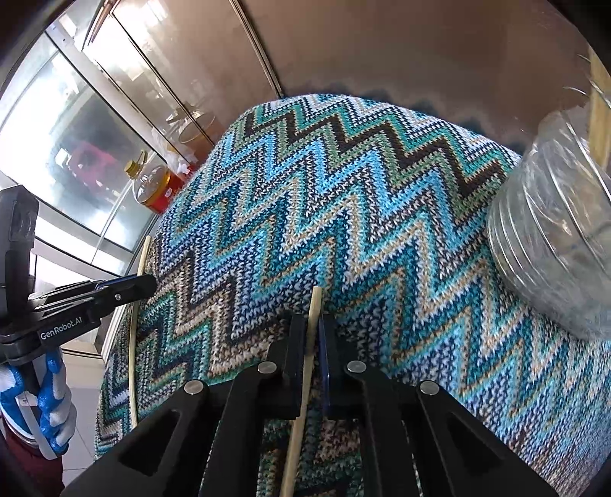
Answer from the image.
**How much distance separates the camera from pixel (332, 147)?**
About 15.4 cm

**Given 23 cm, is pixel (385, 348) nearer the camera than that? True or false?**
True

**Distance between pixel (485, 104) and pixel (258, 369) please**
About 22.0 cm

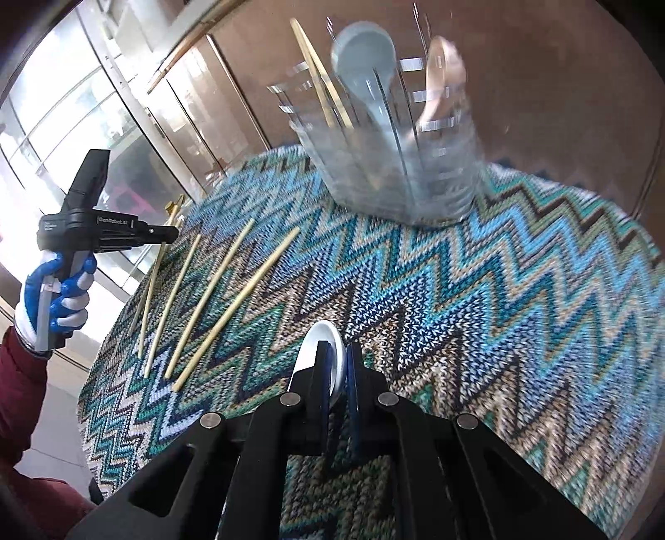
**How much distance separates the camera from pixel (145, 329)?**
About 24.3 cm

**Given 8 cm, is pixel (320, 123) nearer the camera than that? True or false?**
False

**Distance between pixel (145, 329) and pixel (320, 123) please**
About 29.3 cm

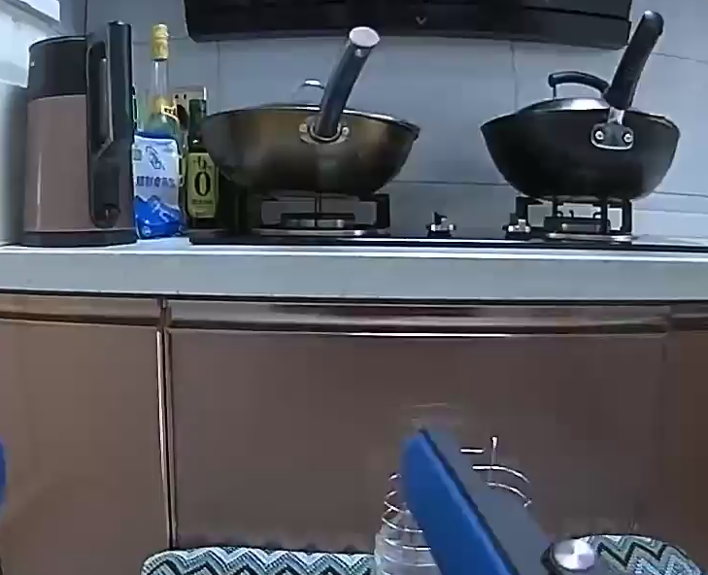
**How much distance separates the camera from pixel (512, 406)?**
About 62.6 cm

**Given 130 cm, is pixel (378, 462) nearer the camera than that? True or false?**
True

**Distance between pixel (123, 446) and pixel (512, 406) please**
About 43.4 cm

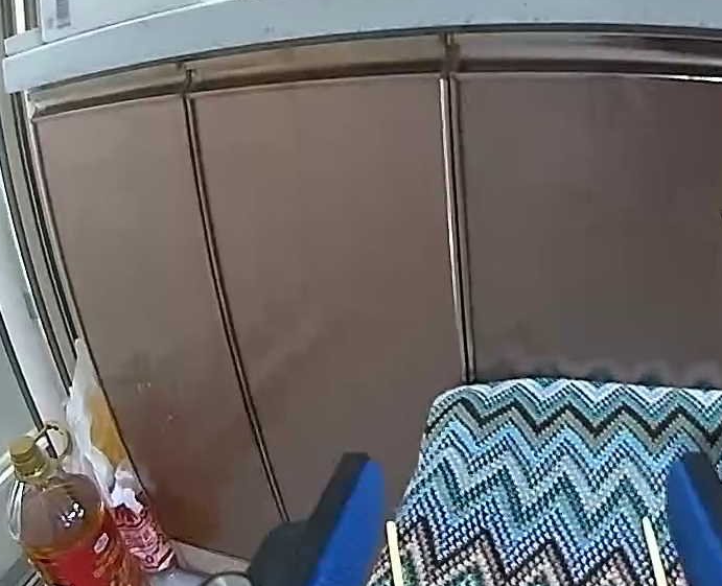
**How much distance separates the camera from pixel (211, 181)?**
About 60.7 cm

**Given 120 cm, is pixel (551, 314) nearer the camera than that? True or false?**
True

**Distance between pixel (701, 79) and pixel (551, 314) please**
About 23.0 cm

